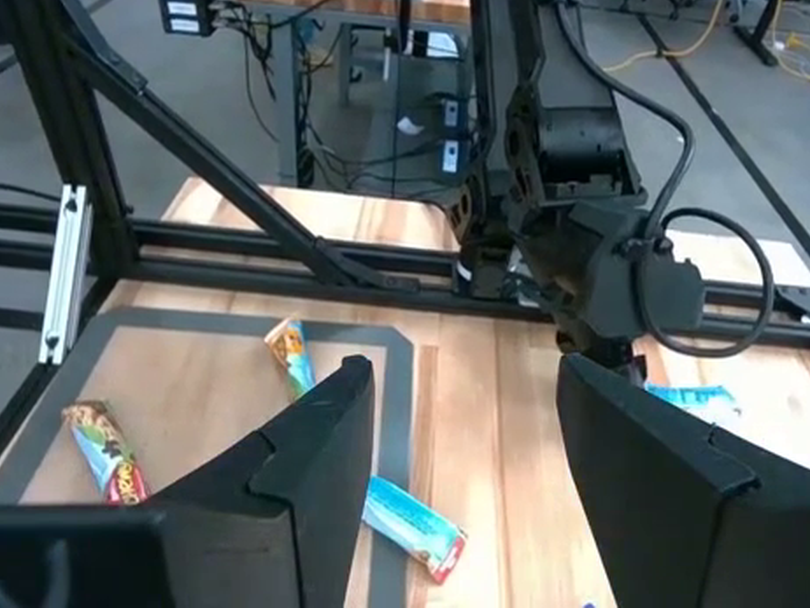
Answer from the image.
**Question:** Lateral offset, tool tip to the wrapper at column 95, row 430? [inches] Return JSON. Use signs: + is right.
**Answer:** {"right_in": -9.8}

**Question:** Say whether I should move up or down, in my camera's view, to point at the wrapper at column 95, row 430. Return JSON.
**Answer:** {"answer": "down"}

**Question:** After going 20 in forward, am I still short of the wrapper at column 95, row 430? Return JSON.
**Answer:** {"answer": false}

